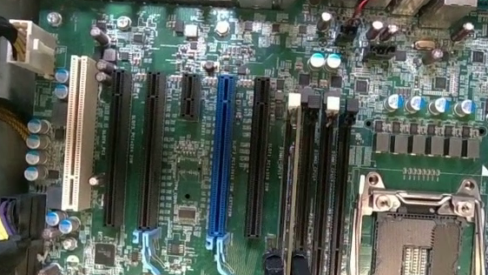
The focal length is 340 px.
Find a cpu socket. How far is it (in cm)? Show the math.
Position in the image: (418, 252)
Edges: (351, 246), (484, 254)
Size in the image = sqrt((484 - 351)**2 + (254 - 246)**2) = 133 px
True size ~ 7.5 cm
Distance from the camera = focal length * true size / size in the image = 340 * 7.5 / 133 = 19.2 cm
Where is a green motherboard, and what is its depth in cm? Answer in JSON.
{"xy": [189, 174], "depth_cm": 20.1}
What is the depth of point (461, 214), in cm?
19.3
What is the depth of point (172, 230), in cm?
20.1
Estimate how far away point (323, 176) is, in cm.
19.5
